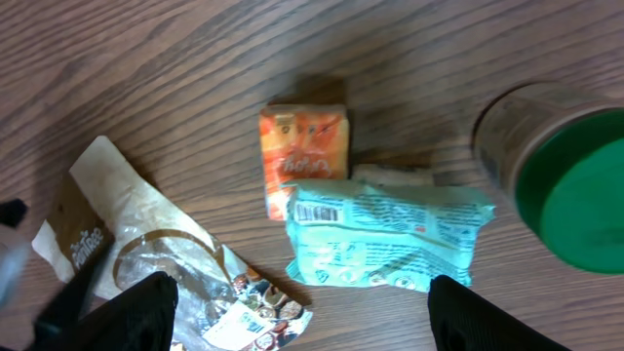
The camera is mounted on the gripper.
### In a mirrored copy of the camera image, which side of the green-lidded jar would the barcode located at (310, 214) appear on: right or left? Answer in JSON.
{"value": "right"}

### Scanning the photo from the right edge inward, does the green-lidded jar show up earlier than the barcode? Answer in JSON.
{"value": "yes"}

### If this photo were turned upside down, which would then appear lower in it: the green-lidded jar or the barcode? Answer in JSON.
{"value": "the green-lidded jar"}

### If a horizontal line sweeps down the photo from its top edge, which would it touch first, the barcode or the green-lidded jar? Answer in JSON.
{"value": "the green-lidded jar"}

